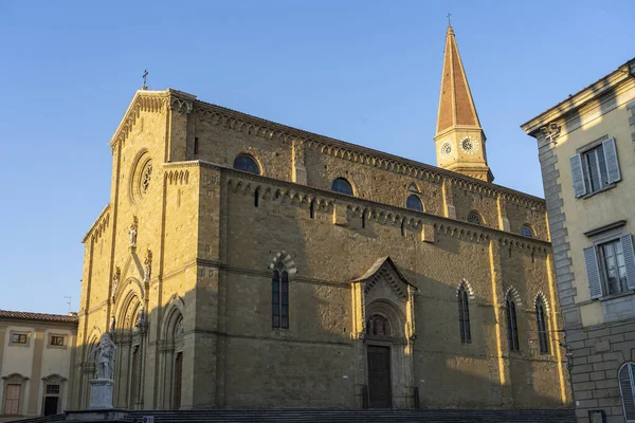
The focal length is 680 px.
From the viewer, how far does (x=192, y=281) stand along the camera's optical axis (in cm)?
2327

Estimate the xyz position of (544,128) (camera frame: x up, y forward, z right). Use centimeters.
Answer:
(218, 1783, 594)

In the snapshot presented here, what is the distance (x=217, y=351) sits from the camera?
2291cm

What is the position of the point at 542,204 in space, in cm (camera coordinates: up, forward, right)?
(38, 3794, 1253)

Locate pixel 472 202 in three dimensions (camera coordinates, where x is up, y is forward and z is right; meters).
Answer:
(0.46, 34.53, 7.86)

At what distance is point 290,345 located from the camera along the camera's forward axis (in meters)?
24.8

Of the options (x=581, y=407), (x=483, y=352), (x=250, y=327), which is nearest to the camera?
(x=581, y=407)

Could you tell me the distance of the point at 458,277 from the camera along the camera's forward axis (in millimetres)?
31125

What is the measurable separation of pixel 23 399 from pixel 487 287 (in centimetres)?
2242

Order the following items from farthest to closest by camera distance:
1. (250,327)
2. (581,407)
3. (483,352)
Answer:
1. (483,352)
2. (250,327)
3. (581,407)

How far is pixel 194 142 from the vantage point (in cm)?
2691

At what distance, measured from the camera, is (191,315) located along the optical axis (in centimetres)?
2288

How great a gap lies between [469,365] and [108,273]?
1648cm

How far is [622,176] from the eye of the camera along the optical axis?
1548 cm

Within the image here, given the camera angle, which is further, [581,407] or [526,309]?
[526,309]

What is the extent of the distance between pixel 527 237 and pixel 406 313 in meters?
10.2

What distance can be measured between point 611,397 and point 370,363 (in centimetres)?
1286

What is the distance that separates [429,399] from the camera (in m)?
27.8

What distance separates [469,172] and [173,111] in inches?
739

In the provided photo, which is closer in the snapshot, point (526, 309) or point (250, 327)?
point (250, 327)

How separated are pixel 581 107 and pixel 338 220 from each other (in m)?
12.6

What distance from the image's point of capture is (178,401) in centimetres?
2367

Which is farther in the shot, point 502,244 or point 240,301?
point 502,244
